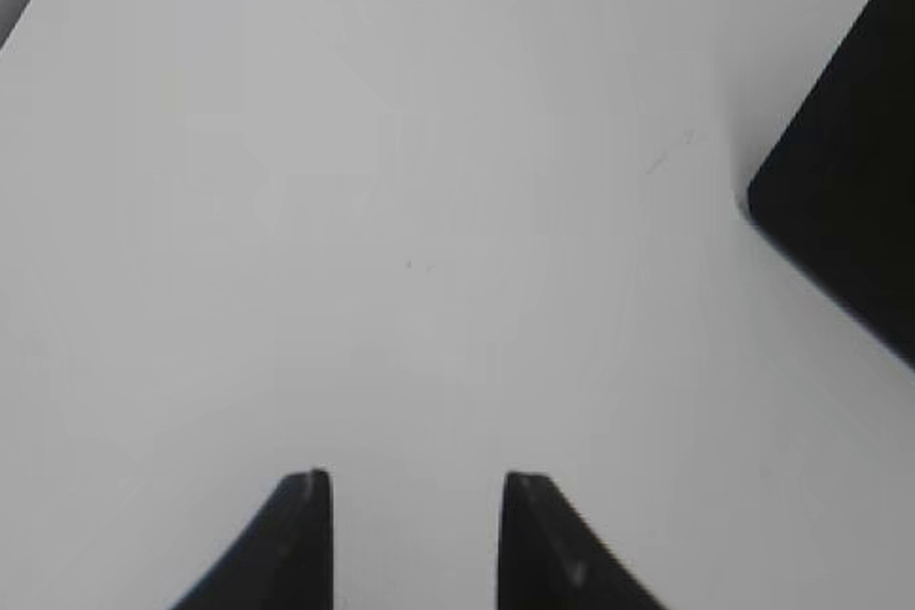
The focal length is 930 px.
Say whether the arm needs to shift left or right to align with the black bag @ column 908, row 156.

Right.

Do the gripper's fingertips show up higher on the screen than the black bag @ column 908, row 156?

No.

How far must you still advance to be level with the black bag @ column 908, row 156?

~0.298m.

